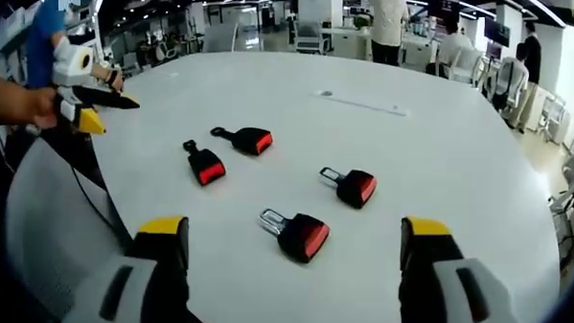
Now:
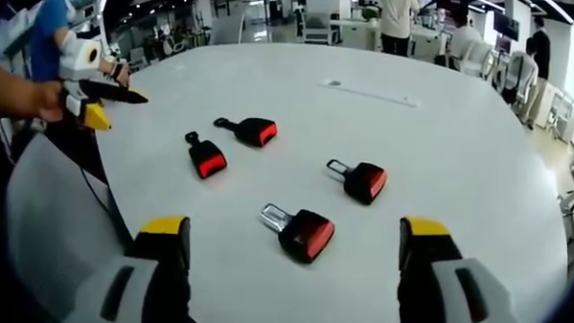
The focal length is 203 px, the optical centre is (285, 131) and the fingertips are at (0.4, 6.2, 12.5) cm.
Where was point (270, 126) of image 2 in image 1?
[266, 135]
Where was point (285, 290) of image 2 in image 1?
[284, 289]
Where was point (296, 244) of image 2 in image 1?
[294, 246]
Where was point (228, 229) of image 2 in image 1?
[228, 233]
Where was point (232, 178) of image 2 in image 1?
[230, 185]
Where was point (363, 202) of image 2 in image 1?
[355, 206]
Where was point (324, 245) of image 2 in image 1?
[319, 246]
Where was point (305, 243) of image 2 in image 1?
[302, 245]
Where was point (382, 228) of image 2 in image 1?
[374, 231]
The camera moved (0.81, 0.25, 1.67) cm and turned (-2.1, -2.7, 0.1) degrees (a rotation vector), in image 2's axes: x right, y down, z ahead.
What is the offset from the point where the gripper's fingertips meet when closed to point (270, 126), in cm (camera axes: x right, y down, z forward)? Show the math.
Match in image 1: (266, 135)
Lens distortion: small
Corrected for the turn = (266, 135) rotated by (2.1, 2.7, -0.1) degrees = (276, 128)
Disparity in x = 276 - 270 = 6 px, too small to triangulate
Estimated depth ~ 36.0 cm
Right of the camera = (x - centre x) * depth / focal length = (270 - 285) * 36.0 / 203 = -2.7 cm
Down from the camera = (y - centre y) * depth / focal length = (126 - 131) * 36.0 / 203 = -0.9 cm
From the fingertips = (right, down, depth) - fingertips = (-2.7, -0.9, 36.0) - (0.4, 6.2, 12.5) = (-3.1, -7.1, 23.5) cm
Is that point where the fingertips would close? no
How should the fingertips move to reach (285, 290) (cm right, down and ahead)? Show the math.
Match in image 1: (284, 289)
Lens distortion: large, but it mostly cancels out here
Corrected for the turn = (284, 289) rotated by (2.1, 2.7, -0.1) degrees = (294, 278)
Disparity in y = 278 - 290 = -12 px
Pixels from centre = 278 - 131 = 147 px
Depth = (focal length * move down - pixels from centre * move ahead) / disparity = (203 * 0.25 - 147 * 1.67) / (-12) = (50.75 - 245.49) / (-12) = -194.74 / (-12) = 16.2 cm
Right of the camera ~ -0.1 cm
Down from the camera ~ 16.5 cm
From the fingertips = (right, down, depth) - fingertips = (-0.1, 16.5, 16.2) - (0.4, 6.2, 12.5) = (-0.5, 10.3, 3.7) cm
Is that point where the fingertips would close? no
